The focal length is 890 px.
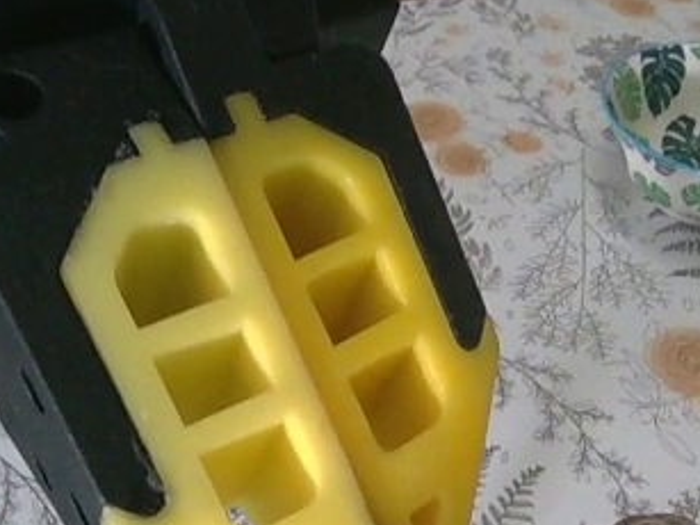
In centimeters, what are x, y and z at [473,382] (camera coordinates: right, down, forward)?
(1.5, 1.4, 10.5)

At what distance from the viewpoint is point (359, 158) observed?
105 mm

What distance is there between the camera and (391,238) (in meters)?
0.105

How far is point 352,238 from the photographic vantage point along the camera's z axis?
103 millimetres

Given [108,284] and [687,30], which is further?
[687,30]

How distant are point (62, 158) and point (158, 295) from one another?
0.056ft

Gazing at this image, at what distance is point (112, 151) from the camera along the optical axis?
0.096 m

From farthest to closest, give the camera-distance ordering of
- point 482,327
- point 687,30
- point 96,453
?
1. point 687,30
2. point 482,327
3. point 96,453

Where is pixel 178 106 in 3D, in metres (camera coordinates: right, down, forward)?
(-0.018, -0.017, 0.100)

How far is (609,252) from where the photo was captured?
17.10 inches

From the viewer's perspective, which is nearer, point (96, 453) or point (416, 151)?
point (96, 453)

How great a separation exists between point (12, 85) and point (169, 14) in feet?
0.059

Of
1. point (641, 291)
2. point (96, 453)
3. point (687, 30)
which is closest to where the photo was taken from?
point (96, 453)

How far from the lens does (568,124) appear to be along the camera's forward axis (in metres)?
0.517

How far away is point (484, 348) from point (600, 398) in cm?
27.9

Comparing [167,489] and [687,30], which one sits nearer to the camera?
[167,489]

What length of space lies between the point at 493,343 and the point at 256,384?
0.099 ft

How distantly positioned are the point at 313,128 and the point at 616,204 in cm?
38.6

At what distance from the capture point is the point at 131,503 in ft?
0.283

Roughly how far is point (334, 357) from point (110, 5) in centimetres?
4.6

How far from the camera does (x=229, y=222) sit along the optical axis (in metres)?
0.096

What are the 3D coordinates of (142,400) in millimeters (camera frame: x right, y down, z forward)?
(-20, 14, 88)

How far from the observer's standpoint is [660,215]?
0.454m
